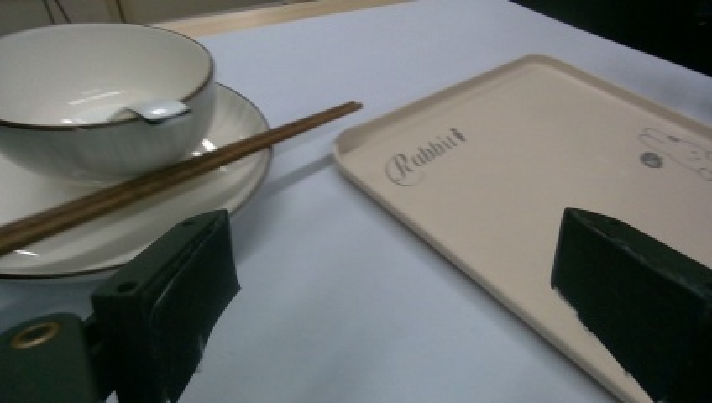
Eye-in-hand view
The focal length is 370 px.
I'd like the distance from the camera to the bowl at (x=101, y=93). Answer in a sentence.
From where the picture was taken, the bowl at (x=101, y=93) is about 0.231 m away.

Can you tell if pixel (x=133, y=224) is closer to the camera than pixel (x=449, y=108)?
Yes

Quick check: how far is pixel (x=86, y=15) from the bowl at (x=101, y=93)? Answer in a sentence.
Measured point to point, pixel (x=86, y=15) and the bowl at (x=101, y=93) are 1.290 m apart.

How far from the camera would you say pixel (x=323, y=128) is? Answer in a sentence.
The distance between the camera and pixel (x=323, y=128) comes out to 0.306 m.

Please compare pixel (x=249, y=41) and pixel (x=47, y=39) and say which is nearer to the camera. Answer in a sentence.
Of pixel (x=249, y=41) and pixel (x=47, y=39), nearest the camera position is pixel (x=47, y=39).

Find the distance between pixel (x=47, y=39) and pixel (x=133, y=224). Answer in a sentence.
Taking depth into account, pixel (x=47, y=39) and pixel (x=133, y=224) are 0.122 m apart.

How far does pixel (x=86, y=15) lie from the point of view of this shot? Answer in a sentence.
Pixel (x=86, y=15) lies at roughly 1.168 m from the camera.

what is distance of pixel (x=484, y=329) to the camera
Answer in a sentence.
The estimated depth of pixel (x=484, y=329) from the camera is 0.196 m.

